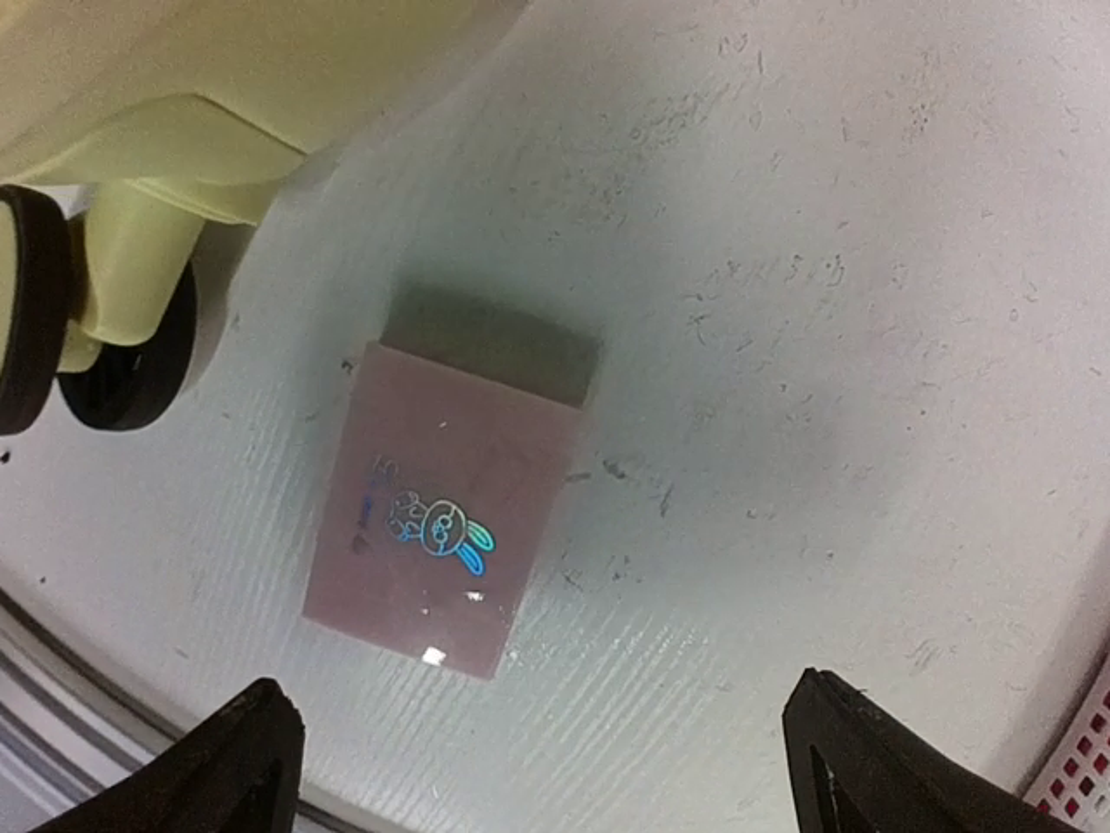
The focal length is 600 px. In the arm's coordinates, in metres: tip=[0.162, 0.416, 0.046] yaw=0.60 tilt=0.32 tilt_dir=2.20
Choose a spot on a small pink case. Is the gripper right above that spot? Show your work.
Small pink case: at (453, 530)
Going straight down, the gripper lands at: (547, 591)
Offset right in the picture: about -0.021 m
Offset up in the picture: about 0.021 m
Picture right, in the arm's axes = (cos(yaw), sin(yaw)) = (cos(0.60), sin(0.60)) = (0.825, 0.565)
Picture up, in the arm's axes = (-sin(yaw), cos(yaw)) = (-0.565, 0.825)
Move = offset right * picture right + offset up * picture up = -0.021 * (0.825, 0.565) + 0.021 * (-0.565, 0.825) = (-0.029, 0.005) m
New position = tip + move = (0.162, 0.416) + (-0.029, 0.005) = (0.133, 0.421) m
Length of the move = sqrt((-0.029)^2 + 0.005^2) = 0.029 m
Lined up (within 0.02 m)? 0.029 >= 0.02, so no
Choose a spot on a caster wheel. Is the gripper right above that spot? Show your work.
Caster wheel: at (52, 332)
Going straight down, the gripper lands at: (547, 591)
Offset right in the picture: about -0.095 m
Offset up in the picture: about 0.070 m
Picture right, in the arm's axes = (cos(yaw), sin(yaw)) = (cos(0.60), sin(0.60)) = (0.825, 0.565)
Picture up, in the arm's axes = (-sin(yaw), cos(yaw)) = (-0.565, 0.825)
Move = offset right * picture right + offset up * picture up = -0.095 * (0.825, 0.565) + 0.070 * (-0.565, 0.825) = (-0.118, 0.004) m
New position = tip + move = (0.162, 0.416) + (-0.118, 0.004) = (0.044, 0.420) m
Length of the move = sqrt((-0.118)^2 + 0.004^2) = 0.118 m
Lined up (within 0.02 m)? 0.118 >= 0.02, so no
